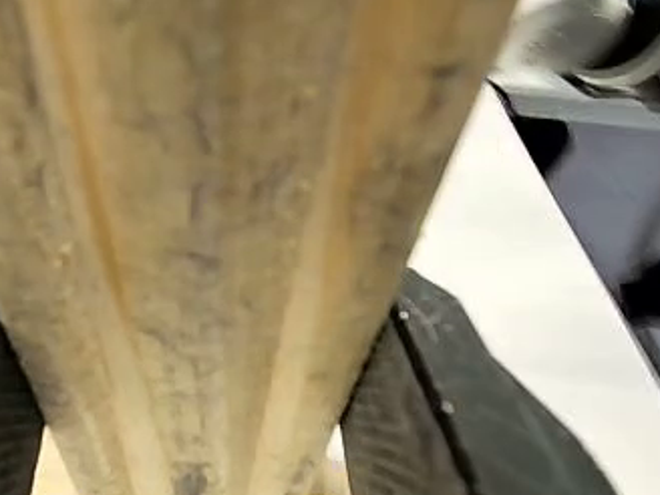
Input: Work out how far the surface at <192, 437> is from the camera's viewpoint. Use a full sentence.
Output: The distance between the lens and the surface at <192, 437> is 7 cm.
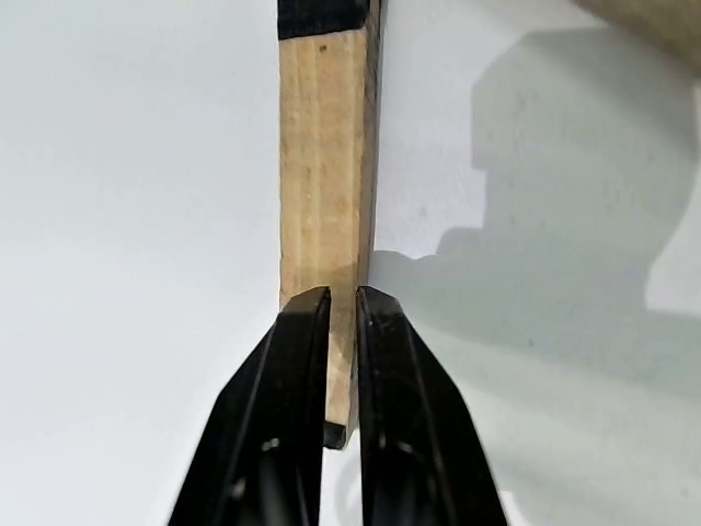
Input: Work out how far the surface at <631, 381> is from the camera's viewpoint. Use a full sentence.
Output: The distance between the lens and the surface at <631, 381> is 10 cm.
